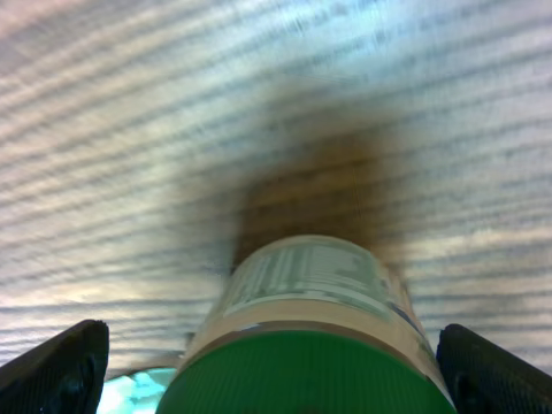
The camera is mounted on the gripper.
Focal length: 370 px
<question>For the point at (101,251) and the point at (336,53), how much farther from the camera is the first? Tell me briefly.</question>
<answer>By about 0.028 m.</answer>
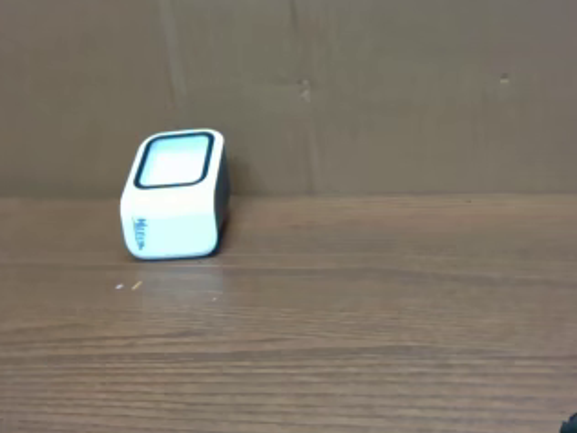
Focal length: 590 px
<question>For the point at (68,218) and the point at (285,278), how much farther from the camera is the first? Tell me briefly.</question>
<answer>By about 0.177 m.</answer>
